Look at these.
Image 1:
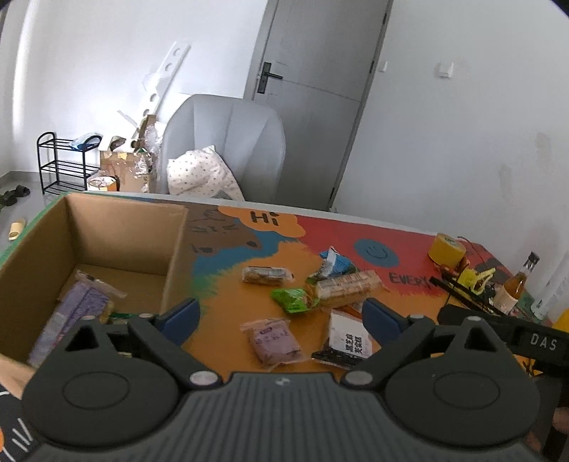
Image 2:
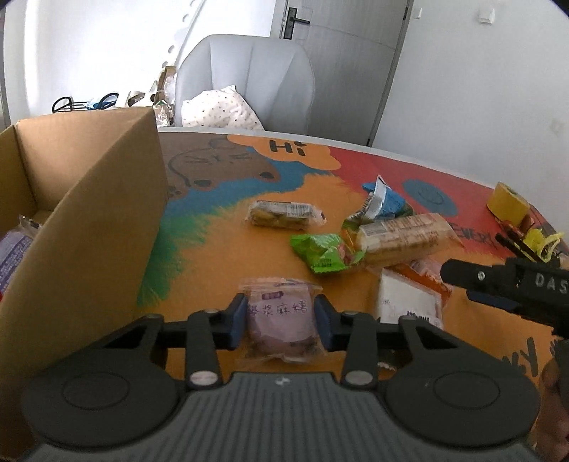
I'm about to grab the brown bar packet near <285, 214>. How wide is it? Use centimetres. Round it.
2 centimetres
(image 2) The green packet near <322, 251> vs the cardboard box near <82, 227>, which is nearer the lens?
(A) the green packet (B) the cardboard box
(B) the cardboard box
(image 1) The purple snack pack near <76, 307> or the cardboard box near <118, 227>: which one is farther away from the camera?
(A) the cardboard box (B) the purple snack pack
(A) the cardboard box
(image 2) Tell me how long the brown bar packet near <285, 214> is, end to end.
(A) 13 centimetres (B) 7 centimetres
(B) 7 centimetres
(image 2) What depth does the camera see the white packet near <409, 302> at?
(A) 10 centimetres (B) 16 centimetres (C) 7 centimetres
(B) 16 centimetres
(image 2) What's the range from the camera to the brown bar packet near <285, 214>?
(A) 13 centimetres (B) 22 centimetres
(B) 22 centimetres
